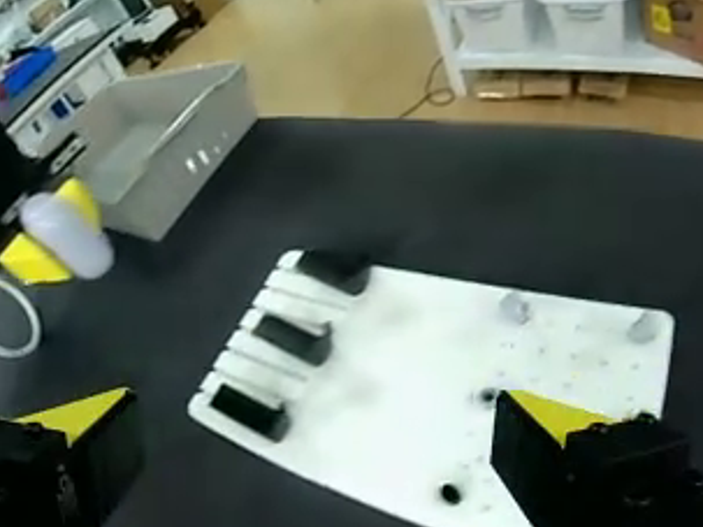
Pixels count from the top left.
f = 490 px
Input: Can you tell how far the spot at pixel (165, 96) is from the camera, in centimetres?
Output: approximately 66.2 cm
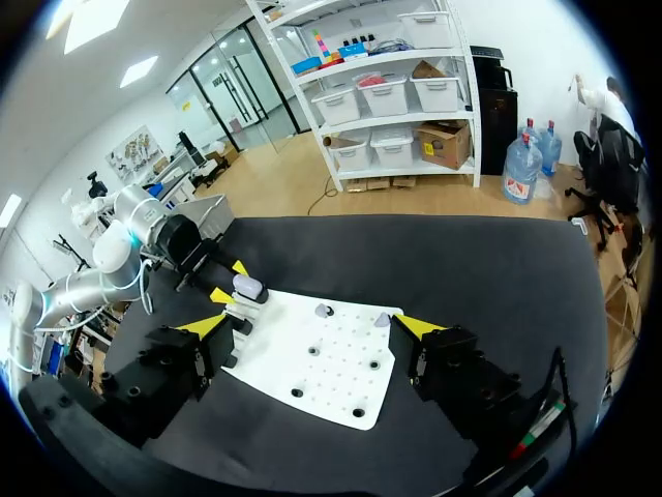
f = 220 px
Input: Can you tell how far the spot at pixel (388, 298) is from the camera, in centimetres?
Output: approximately 28.0 cm
